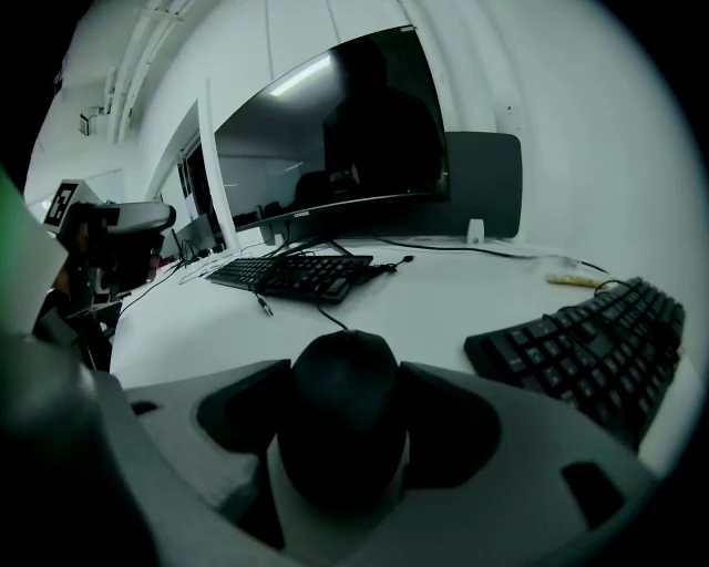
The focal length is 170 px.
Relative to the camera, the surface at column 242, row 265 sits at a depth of 38 centimeters.
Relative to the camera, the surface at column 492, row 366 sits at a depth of 9 centimeters.
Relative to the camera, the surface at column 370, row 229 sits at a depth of 44 centimeters.
